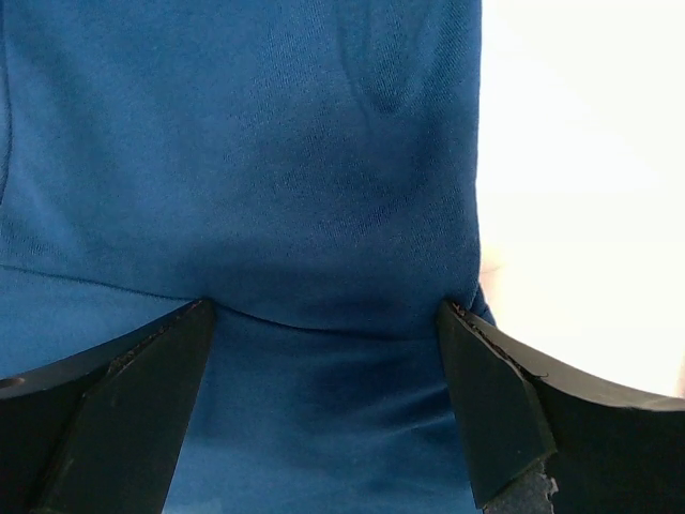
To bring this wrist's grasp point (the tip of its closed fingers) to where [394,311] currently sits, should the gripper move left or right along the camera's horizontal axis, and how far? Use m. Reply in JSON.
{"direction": "right", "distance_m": 0.024}

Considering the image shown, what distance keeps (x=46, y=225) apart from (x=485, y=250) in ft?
0.48

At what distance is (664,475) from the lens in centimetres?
5.0

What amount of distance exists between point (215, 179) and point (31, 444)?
0.09 m

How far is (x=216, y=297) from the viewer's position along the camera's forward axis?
144mm

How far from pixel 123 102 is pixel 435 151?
97 mm

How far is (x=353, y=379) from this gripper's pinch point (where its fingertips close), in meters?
0.03

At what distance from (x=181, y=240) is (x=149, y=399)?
0.05 metres

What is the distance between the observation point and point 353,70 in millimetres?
123

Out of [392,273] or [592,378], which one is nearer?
[592,378]

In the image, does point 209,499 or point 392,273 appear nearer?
point 392,273

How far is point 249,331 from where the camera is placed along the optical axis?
0.491ft

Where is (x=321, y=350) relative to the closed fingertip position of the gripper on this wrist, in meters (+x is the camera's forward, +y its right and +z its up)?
(0.001, -0.001, -0.015)

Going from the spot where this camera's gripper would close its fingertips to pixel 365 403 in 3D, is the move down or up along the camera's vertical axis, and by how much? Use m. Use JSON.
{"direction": "down", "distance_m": 0.034}

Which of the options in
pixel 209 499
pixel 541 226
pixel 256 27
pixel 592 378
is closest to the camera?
pixel 592 378

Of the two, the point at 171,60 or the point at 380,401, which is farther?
the point at 380,401

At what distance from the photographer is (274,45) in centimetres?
12.0

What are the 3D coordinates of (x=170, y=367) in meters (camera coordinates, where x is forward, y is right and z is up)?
(0.114, -0.047, -0.028)

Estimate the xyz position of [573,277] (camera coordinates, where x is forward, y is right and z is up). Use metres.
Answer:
(0.145, 0.080, -0.005)

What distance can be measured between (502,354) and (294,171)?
8.0 centimetres

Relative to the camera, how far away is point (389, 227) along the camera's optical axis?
0.14 m

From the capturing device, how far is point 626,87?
0.424 ft

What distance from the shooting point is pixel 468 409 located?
0.380 feet

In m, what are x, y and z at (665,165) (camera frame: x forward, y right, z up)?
(0.135, 0.105, 0.032)

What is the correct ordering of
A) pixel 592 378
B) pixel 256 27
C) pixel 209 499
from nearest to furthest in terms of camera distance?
pixel 592 378 < pixel 256 27 < pixel 209 499

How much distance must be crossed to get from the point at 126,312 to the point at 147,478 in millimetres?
62

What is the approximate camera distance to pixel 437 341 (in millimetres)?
150
